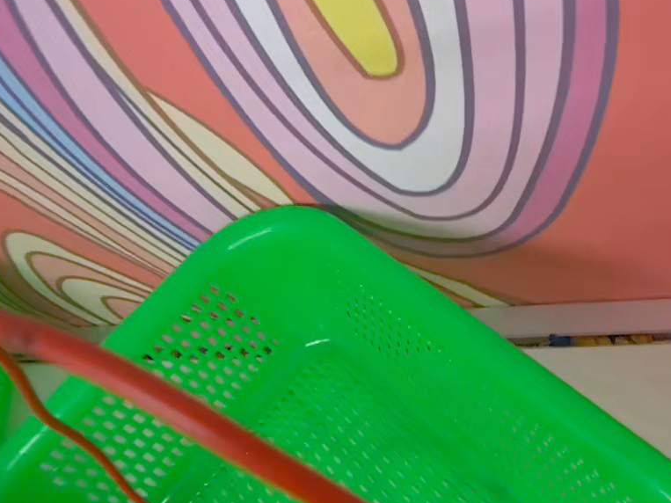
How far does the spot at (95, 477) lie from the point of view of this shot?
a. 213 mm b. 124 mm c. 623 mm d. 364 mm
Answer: d
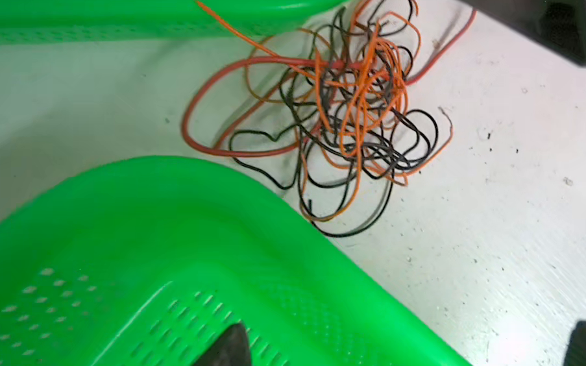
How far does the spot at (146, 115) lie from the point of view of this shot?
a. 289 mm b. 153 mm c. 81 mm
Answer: a
